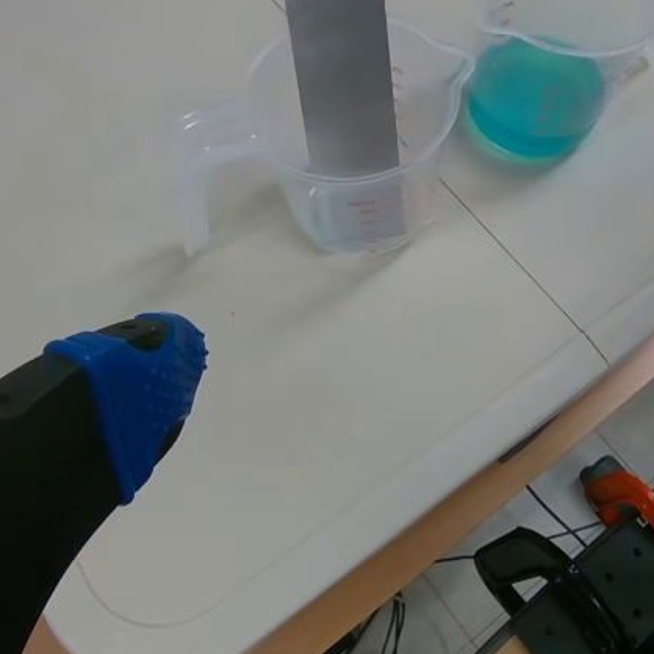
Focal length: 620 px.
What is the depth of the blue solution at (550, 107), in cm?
34.1
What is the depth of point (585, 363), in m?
0.306
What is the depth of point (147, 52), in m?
0.370
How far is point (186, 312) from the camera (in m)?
0.308
